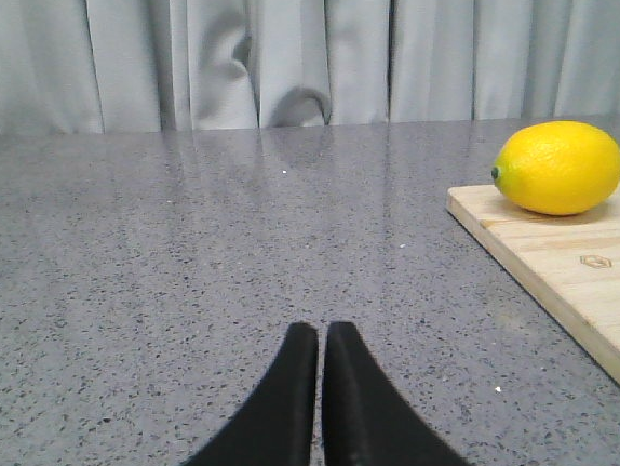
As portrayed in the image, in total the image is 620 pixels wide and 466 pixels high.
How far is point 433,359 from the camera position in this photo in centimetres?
25.7

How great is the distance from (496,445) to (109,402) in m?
0.160

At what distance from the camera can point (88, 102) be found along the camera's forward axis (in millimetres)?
675

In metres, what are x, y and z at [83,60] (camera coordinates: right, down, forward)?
(-0.275, -0.210, 0.651)

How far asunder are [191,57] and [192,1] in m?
0.066

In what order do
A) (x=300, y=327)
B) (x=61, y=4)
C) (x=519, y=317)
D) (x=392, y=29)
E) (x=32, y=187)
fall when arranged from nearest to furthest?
(x=300, y=327), (x=519, y=317), (x=32, y=187), (x=61, y=4), (x=392, y=29)

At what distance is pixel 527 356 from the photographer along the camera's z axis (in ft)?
0.843

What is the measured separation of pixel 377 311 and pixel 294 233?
120 mm

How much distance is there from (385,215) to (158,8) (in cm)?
43.1

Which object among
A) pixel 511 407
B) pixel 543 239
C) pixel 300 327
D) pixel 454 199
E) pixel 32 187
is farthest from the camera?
pixel 32 187

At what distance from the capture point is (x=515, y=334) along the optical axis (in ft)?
0.894

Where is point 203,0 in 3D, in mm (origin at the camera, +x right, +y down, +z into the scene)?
(-128, -281, 639)

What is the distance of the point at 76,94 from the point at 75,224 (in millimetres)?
318

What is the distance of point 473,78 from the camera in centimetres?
74.2

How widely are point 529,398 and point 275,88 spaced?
0.557 m

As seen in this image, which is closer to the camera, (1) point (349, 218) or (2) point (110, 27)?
(1) point (349, 218)

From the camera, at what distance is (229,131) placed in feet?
2.288

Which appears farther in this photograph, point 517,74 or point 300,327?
point 517,74

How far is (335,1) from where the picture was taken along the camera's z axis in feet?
2.274

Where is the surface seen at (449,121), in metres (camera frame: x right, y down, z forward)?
(0.195, -0.155, 0.734)

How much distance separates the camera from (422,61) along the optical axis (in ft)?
2.326

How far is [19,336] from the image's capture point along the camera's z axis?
0.284 metres

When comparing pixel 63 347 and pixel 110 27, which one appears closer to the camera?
pixel 63 347
